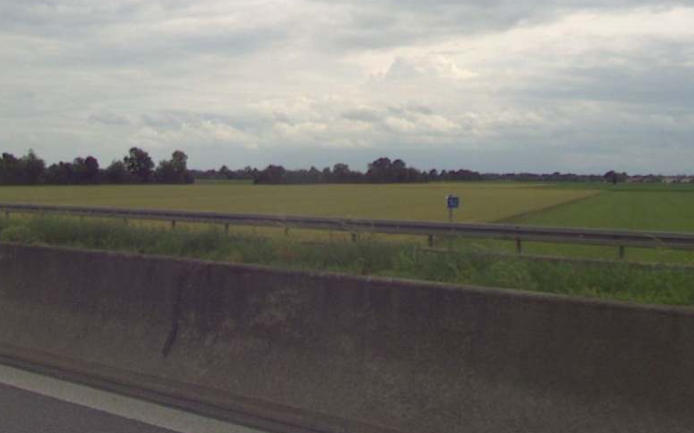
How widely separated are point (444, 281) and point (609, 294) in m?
0.82

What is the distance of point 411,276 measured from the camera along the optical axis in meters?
5.00

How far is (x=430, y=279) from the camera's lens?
501cm

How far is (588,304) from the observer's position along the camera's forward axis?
14.5 ft

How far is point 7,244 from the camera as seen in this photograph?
753cm

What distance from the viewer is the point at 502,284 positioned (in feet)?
16.1

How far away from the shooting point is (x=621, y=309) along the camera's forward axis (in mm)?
4399

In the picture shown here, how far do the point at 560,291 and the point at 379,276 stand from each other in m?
1.18

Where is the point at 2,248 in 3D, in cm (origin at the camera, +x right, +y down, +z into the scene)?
(-287, 27, 710)

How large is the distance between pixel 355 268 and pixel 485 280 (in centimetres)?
94

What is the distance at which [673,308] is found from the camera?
4288mm

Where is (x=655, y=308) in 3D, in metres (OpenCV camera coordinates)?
(1.36, 0.39, 4.32)

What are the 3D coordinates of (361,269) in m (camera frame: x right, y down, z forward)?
(0.08, 0.33, 5.98)

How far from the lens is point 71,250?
717 cm

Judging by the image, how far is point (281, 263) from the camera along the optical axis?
19.3 feet
